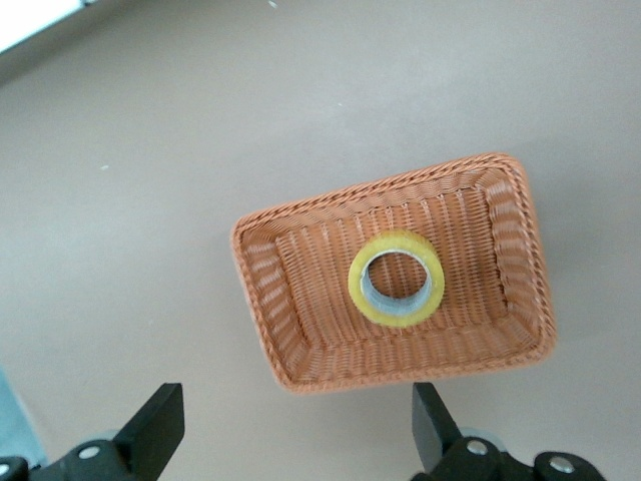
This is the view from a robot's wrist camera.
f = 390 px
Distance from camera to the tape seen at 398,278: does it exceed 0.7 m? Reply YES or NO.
NO
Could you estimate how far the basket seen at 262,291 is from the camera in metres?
Its depth is about 0.504 m.
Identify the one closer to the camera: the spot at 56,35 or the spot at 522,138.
The spot at 522,138 sits closer.
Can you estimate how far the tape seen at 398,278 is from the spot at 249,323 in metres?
Close to 0.227 m.
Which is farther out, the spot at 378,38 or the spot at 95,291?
The spot at 95,291, by depth.
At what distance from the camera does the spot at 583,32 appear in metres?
Roughly 0.412 m.
